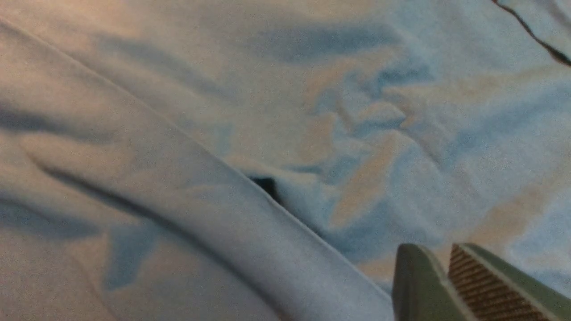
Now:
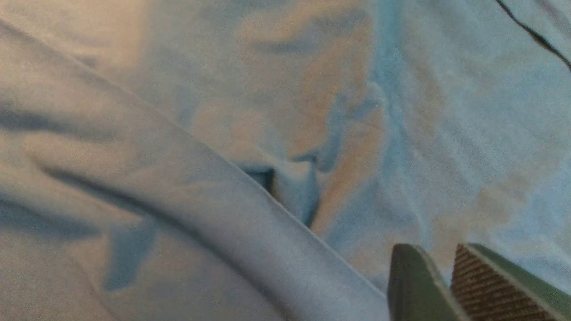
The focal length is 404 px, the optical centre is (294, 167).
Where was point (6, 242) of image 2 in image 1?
[3, 241]
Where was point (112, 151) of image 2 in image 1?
[110, 150]
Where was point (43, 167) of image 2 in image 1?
[42, 167]
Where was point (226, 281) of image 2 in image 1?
[224, 280]
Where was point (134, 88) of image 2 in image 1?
[132, 87]
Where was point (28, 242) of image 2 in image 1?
[26, 241]
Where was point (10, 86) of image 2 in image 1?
[8, 85]
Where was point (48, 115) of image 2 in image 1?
[46, 114]
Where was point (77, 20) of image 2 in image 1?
[75, 19]
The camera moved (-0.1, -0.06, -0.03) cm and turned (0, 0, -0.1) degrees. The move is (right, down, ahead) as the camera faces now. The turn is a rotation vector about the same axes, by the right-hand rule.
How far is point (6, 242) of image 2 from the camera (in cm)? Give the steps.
In image 1: (3, 241)
Lens distortion: small
Without the rotation = (3, 241) rotated by (0, 0, 0.1) degrees = (3, 240)
Disparity in x = 3 - 6 = -3 px, too small to triangulate
Estimated depth: about 20.9 cm
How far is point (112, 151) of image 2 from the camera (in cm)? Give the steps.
In image 1: (110, 150)
Lens distortion: small
Without the rotation = (110, 150) rotated by (0, 0, 0.1) degrees = (110, 150)
Disparity in x = 110 - 112 = -2 px, too small to triangulate
Estimated depth: about 23.1 cm
